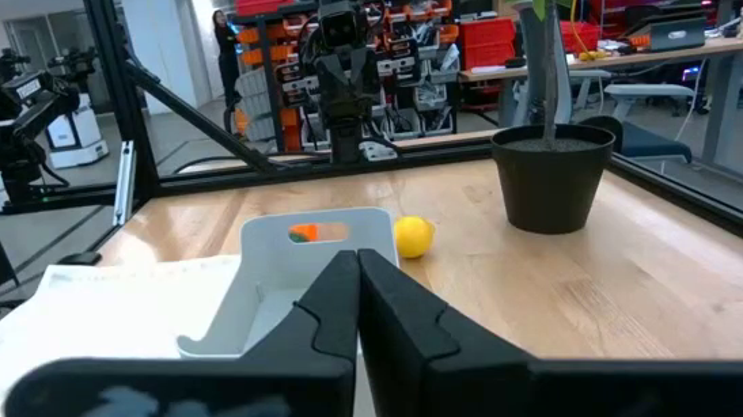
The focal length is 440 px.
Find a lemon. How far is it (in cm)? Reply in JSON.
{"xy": [413, 230], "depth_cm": 45.1}
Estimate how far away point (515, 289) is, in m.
0.39
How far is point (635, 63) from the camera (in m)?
2.11
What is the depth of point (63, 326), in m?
0.40
